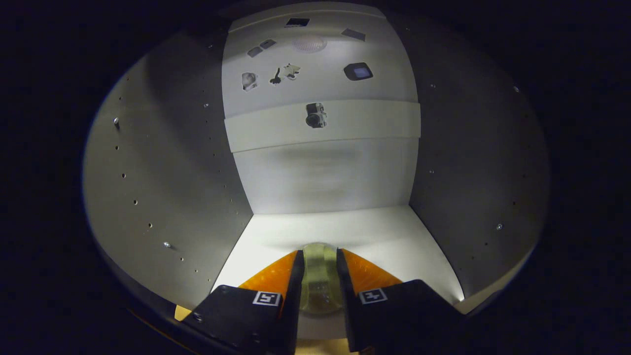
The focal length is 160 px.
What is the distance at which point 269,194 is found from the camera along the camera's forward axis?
0.996 ft

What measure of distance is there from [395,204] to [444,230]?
138 millimetres

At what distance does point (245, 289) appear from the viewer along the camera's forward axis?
0.066 meters

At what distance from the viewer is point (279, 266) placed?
10.9 centimetres

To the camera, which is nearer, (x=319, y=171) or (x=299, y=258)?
(x=299, y=258)

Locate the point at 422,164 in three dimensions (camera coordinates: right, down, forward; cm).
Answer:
(18.4, -3.9, 24.7)

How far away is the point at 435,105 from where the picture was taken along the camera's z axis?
16.6cm

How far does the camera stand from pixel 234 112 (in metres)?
0.229

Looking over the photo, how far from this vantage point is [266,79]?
0.204m

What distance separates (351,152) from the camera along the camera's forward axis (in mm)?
260

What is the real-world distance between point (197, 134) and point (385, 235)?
0.346 metres

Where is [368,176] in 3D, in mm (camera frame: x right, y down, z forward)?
(89, -16, 280)

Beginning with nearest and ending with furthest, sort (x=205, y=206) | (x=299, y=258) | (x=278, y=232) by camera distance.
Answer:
1. (x=299, y=258)
2. (x=205, y=206)
3. (x=278, y=232)

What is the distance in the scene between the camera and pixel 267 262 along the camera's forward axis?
0.209 m

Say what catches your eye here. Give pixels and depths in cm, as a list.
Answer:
- horizontal rail (374,124): 23.5 cm
- open white cabinet (325,172): 27.9 cm
- cabinet floor (395,236): 23.7 cm

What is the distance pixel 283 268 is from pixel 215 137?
241 mm

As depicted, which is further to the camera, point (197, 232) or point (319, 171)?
point (319, 171)

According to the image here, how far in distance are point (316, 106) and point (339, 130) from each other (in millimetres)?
58
